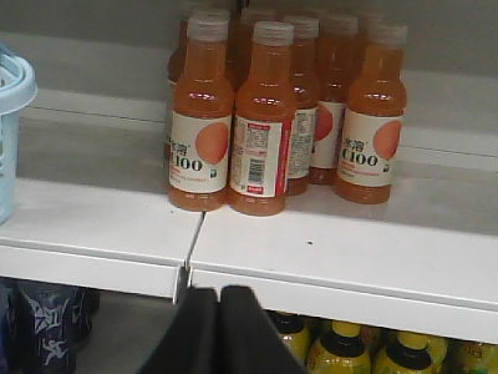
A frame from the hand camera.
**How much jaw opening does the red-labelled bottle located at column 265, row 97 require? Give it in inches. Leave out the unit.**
2.2

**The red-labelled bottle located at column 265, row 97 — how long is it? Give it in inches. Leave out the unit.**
7.8

